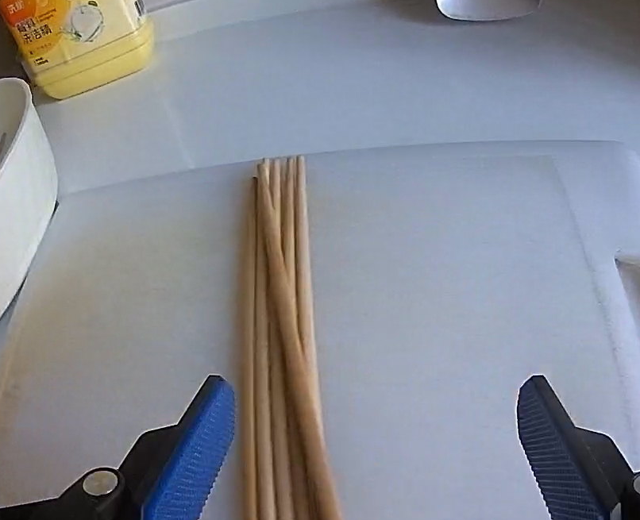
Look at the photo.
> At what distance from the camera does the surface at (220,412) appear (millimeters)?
I'd say 105 mm.
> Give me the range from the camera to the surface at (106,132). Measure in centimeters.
The camera is 38.5 cm from the surface at (106,132).
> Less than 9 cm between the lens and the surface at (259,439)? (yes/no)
no
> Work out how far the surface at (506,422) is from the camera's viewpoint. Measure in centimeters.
Its depth is about 17.9 cm.
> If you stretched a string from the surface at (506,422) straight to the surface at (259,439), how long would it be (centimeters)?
approx 10.0 cm
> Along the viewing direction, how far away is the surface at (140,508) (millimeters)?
Looks like 71 mm.
